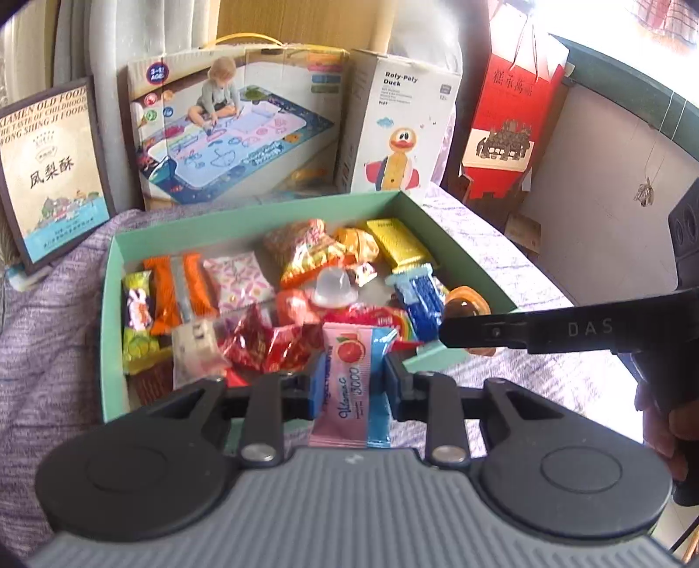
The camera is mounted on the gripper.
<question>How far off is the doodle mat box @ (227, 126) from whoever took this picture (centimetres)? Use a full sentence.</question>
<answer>The doodle mat box @ (227, 126) has a depth from the camera of 38.6 cm.</answer>
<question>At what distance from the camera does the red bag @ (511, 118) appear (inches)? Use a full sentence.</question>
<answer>From where the picture was taken, the red bag @ (511, 118) is about 33.6 in away.</answer>
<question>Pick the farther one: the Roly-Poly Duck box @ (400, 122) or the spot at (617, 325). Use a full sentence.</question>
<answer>As for the Roly-Poly Duck box @ (400, 122) and the spot at (617, 325), the farther away is the Roly-Poly Duck box @ (400, 122).</answer>
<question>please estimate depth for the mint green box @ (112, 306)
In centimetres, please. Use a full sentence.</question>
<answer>The depth of the mint green box @ (112, 306) is 24.1 cm.</answer>
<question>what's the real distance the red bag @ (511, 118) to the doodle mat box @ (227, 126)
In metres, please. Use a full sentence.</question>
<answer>The doodle mat box @ (227, 126) lies at a distance from the red bag @ (511, 118) of about 0.884 m.</answer>
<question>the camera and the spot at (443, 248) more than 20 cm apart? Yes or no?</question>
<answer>yes</answer>
